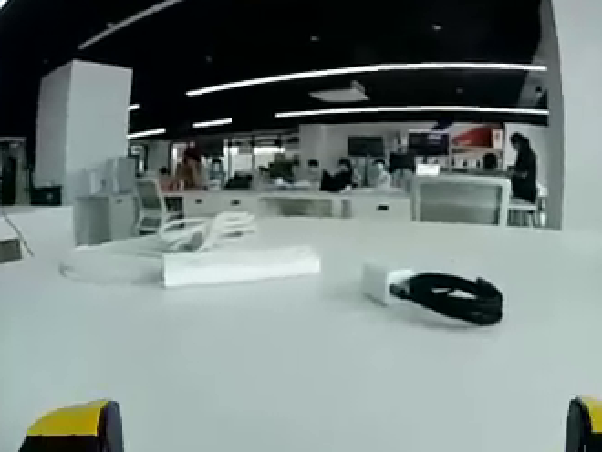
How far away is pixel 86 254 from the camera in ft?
2.14

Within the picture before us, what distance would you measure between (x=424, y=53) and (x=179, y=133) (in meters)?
3.37

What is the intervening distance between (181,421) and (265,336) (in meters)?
0.13

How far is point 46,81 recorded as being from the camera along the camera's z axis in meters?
4.16

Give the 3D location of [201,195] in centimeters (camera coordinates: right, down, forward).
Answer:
(-85.0, -25.8, 322.2)

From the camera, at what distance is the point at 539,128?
421.9cm

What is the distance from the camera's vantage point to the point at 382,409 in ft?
0.66

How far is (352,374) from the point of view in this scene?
9.58 inches

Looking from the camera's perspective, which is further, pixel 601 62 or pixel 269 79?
pixel 269 79

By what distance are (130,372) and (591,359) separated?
1.117ft

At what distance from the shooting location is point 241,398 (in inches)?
8.47

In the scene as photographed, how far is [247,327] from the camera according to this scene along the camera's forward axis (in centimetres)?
33.0

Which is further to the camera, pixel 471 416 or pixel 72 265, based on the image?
pixel 72 265

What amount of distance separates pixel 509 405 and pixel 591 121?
2634 millimetres

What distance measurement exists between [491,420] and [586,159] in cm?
260.7

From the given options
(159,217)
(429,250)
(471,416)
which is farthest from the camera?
(159,217)

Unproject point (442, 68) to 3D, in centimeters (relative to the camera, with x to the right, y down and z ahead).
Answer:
(174.5, -203.6, 439.4)

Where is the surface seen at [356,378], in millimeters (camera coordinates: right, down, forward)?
(35, 100, 237)

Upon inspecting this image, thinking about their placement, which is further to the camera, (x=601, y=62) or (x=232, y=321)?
(x=601, y=62)

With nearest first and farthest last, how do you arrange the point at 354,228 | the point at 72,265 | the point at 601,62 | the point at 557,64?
the point at 72,265 < the point at 354,228 < the point at 601,62 < the point at 557,64

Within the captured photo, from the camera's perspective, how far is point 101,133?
4368 millimetres

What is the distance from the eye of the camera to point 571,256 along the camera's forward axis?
58.7cm

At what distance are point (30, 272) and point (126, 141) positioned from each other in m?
4.74
